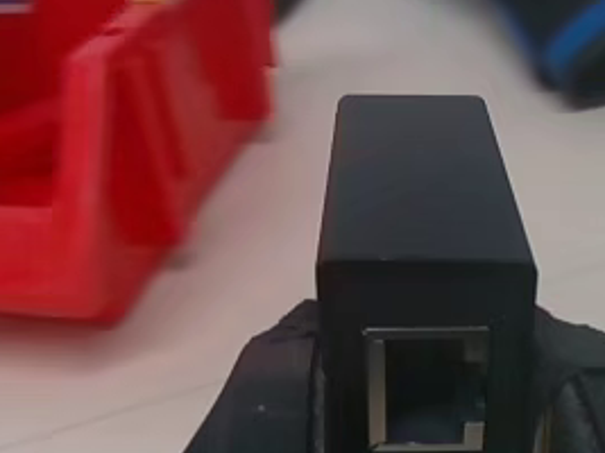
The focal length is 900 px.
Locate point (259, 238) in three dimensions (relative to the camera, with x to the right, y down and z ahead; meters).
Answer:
(-0.015, 0.004, 0.309)

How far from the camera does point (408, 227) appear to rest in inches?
3.22

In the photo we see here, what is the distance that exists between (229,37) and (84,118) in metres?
0.109

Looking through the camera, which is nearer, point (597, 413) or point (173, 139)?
point (597, 413)

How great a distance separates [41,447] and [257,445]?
0.604ft

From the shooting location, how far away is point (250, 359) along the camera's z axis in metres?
0.080

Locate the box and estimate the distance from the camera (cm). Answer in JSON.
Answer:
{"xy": [427, 372], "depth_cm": 7.8}

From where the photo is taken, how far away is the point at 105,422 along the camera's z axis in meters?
0.240

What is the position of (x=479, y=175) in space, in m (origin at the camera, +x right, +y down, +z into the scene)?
(0.018, -0.005, 0.092)

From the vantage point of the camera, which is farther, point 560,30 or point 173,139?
point 560,30

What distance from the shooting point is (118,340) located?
0.269m

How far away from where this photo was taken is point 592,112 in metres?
0.360

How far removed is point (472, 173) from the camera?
0.305 ft

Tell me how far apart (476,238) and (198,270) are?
22.4 centimetres

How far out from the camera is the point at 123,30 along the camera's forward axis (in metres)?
0.264

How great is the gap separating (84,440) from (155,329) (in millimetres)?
47

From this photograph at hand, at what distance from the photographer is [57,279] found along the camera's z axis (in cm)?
24.6

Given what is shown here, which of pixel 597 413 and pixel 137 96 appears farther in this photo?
pixel 137 96
